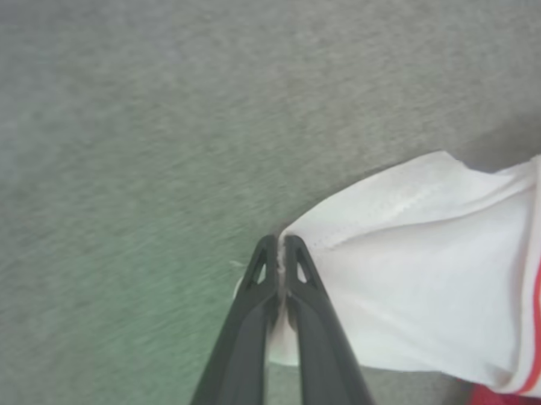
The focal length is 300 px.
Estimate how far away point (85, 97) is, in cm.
9.6
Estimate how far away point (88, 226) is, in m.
0.101
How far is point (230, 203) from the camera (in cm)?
10.3
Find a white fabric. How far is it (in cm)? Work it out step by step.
Pixel: (417, 237)
Edges: (392, 369), (414, 159)
Size in pixels = √((414 - 392)² + (369 - 159)²) = 211 px
True size ≈ 7.8 cm
Depth = focal length × true size / size in pixels = 300 × 7.8 / 211 = 11.1 cm
